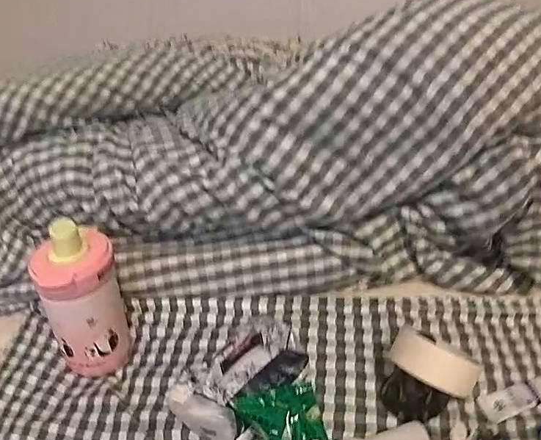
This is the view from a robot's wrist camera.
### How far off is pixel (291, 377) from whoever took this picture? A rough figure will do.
It's about 15 inches away.

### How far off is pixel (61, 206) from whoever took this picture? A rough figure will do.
It's about 19 inches away.

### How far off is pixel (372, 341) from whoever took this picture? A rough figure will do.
It's about 17 inches away.

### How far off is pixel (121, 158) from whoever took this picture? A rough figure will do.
It's about 19 inches away.

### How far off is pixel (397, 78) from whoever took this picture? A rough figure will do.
It's about 16 inches away.

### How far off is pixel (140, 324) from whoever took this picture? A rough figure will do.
It's about 19 inches away.

